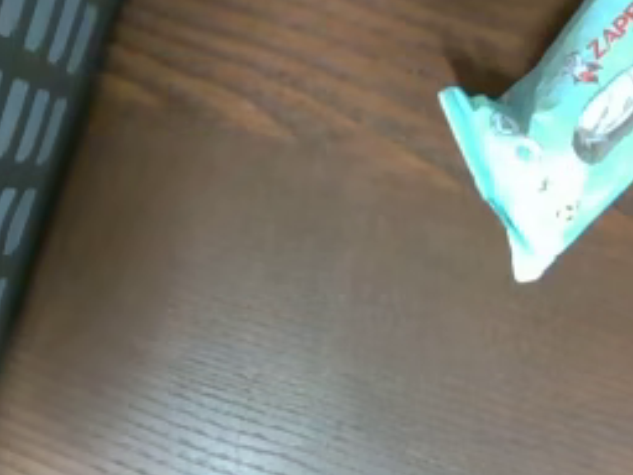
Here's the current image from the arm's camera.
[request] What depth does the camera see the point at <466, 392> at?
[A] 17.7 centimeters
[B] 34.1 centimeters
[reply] [B] 34.1 centimeters
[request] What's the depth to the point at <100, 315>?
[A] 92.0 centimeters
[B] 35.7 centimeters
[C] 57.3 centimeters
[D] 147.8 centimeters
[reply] [B] 35.7 centimeters
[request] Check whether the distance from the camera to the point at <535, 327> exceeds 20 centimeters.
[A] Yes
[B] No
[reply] [A] Yes
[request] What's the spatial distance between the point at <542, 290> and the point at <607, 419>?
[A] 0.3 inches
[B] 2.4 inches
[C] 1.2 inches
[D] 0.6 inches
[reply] [B] 2.4 inches
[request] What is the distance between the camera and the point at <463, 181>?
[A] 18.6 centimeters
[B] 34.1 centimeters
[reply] [B] 34.1 centimeters
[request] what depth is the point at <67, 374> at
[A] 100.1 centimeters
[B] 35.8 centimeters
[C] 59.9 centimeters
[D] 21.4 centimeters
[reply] [B] 35.8 centimeters
